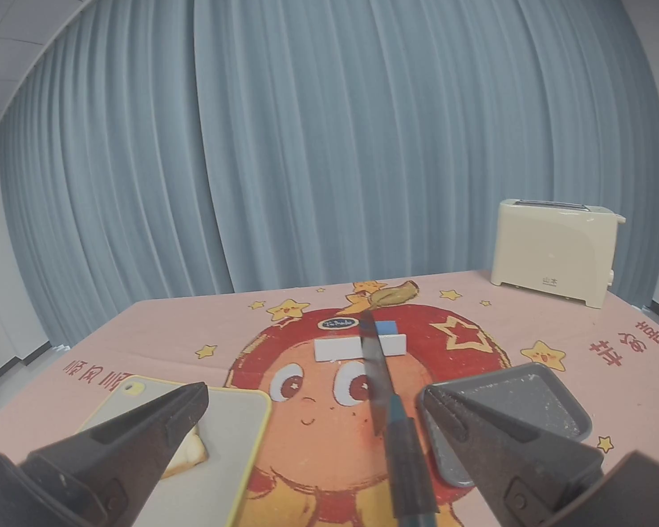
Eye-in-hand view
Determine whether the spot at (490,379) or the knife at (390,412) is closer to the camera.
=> knife at (390,412)
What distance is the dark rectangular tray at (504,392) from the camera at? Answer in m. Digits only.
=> 0.180
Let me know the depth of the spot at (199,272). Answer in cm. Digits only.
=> 106.2
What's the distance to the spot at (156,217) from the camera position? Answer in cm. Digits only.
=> 100.2
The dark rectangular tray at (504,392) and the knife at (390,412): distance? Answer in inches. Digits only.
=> 5.6
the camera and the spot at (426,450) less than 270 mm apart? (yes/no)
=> Yes
